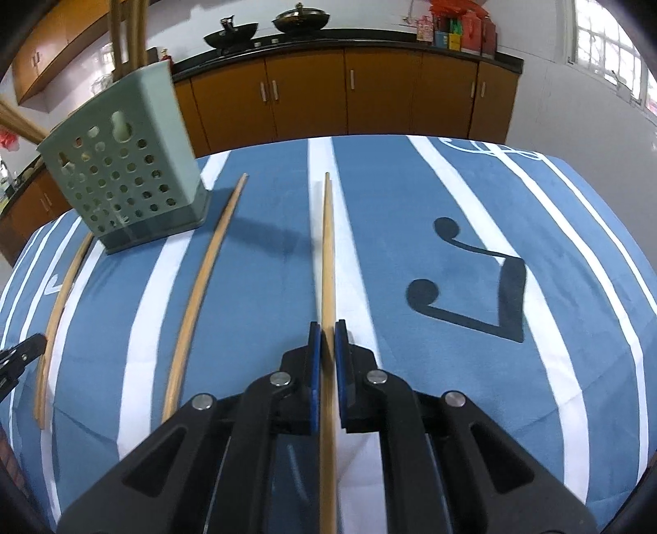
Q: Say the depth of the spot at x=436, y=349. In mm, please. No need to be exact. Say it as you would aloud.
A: one hundred twenty-two millimetres
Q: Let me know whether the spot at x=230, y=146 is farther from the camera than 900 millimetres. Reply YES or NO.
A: YES
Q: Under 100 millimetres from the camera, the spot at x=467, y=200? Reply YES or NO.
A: NO
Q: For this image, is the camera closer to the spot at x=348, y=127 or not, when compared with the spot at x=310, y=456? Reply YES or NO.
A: NO
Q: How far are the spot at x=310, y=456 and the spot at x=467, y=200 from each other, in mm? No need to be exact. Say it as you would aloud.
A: two hundred thirty-four millimetres
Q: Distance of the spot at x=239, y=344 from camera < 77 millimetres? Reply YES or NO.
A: NO
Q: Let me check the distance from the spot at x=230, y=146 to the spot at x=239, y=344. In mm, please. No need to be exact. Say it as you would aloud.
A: one thousand three hundred fifty-four millimetres
